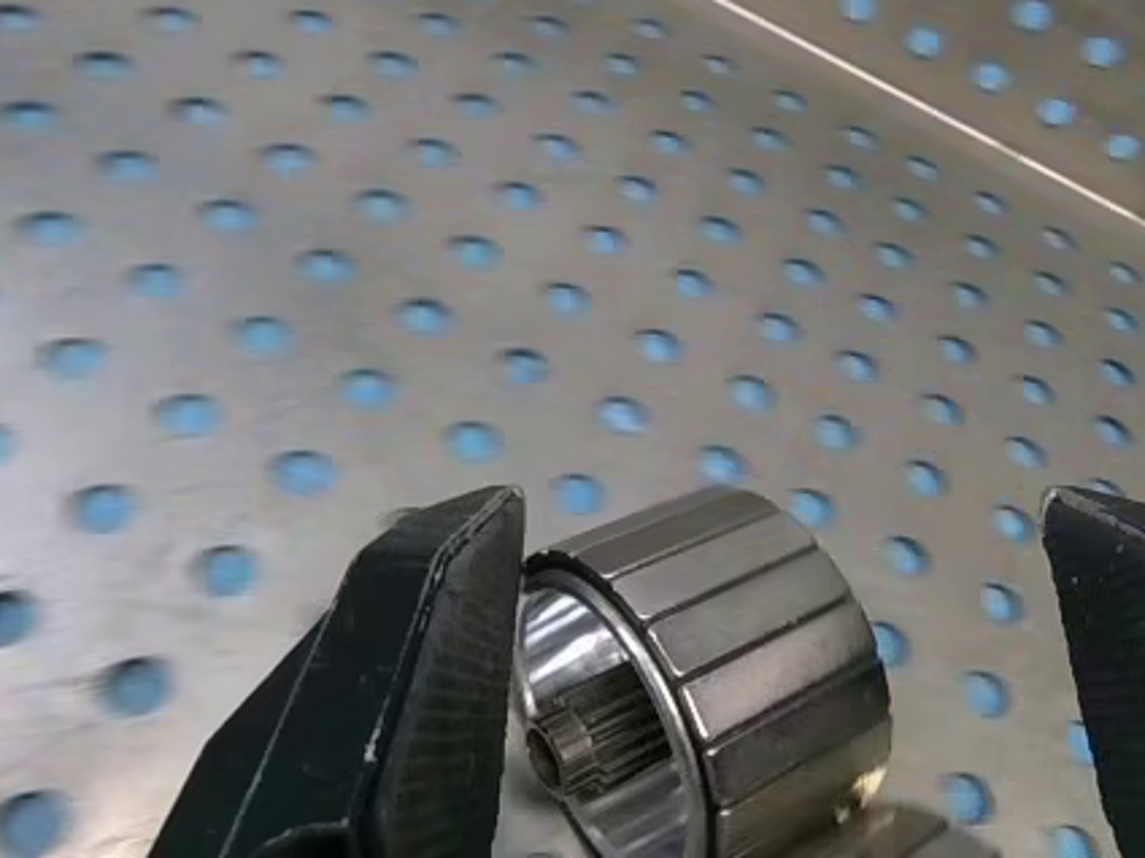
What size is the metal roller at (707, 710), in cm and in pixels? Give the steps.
Physical span ≈ 3.4 cm
Edge pixels: (613, 521), (778, 852)
Apparent span = √((778 − 613)² + (852 − 521)²) = 370 px
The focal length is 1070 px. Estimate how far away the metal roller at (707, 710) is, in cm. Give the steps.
Distance = focal length × physical span / apparent span = 1070 × 3.4 / 370 = 9.8 cm
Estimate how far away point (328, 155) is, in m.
0.16
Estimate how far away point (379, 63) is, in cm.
17.5
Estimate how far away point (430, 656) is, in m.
0.07
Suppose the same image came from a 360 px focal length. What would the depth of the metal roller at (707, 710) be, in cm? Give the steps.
Distance = focal length × physical span / apparent span = 360 × 3.4 / 370 = 3.3 cm
